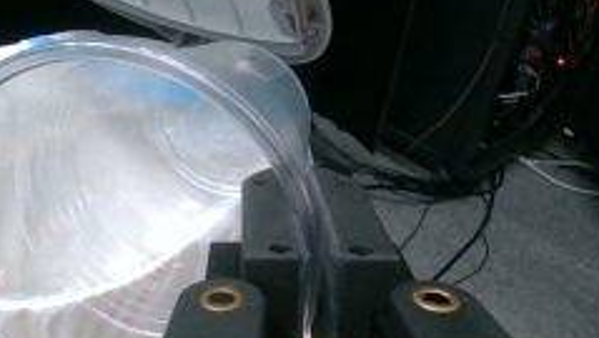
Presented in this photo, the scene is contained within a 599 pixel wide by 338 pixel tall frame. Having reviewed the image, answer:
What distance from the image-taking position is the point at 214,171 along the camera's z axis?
179mm

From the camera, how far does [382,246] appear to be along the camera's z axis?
0.082 meters

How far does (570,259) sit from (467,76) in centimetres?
57.7

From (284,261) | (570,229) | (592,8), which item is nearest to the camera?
(284,261)

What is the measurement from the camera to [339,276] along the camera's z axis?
7.8 centimetres

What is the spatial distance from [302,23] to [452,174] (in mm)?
1491

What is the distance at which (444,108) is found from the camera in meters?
1.545

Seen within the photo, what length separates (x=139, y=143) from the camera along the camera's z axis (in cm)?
17.7

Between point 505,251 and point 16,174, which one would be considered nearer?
point 16,174

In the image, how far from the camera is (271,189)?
105 mm

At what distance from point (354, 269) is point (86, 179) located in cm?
12.3

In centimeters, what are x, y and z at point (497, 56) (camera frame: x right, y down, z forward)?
(48.1, -27.7, 140.8)

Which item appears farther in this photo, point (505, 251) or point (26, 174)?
point (505, 251)

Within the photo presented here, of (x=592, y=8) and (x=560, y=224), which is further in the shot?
(x=592, y=8)

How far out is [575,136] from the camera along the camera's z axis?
196.3 cm

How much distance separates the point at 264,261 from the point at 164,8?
26.3 centimetres

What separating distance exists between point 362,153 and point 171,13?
1431 mm

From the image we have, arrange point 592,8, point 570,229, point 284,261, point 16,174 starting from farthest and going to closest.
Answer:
1. point 592,8
2. point 570,229
3. point 16,174
4. point 284,261

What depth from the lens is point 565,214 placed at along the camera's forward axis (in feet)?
5.651

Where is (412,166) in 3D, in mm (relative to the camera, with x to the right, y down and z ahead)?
(340, -6, 1721)

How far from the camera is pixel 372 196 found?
1683mm

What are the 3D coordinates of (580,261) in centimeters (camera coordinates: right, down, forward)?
(75.0, 25.2, 154.1)

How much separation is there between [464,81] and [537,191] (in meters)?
0.549
